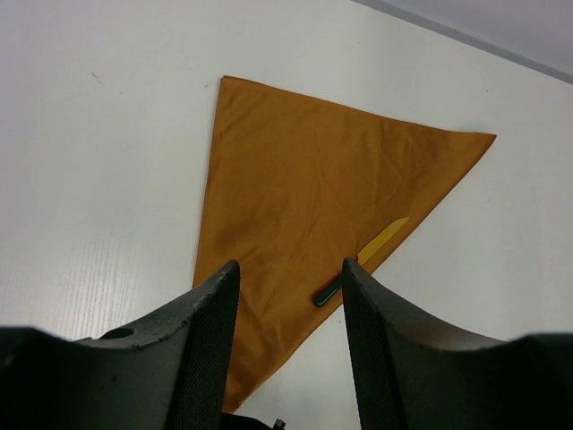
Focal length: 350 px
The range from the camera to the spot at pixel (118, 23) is 42.9 centimetres.
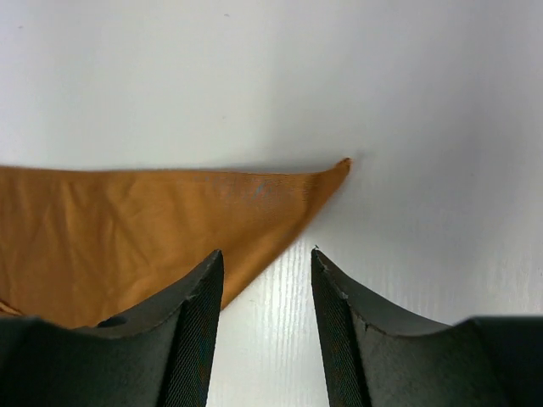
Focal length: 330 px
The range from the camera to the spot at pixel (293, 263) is 18.7 centimetres.
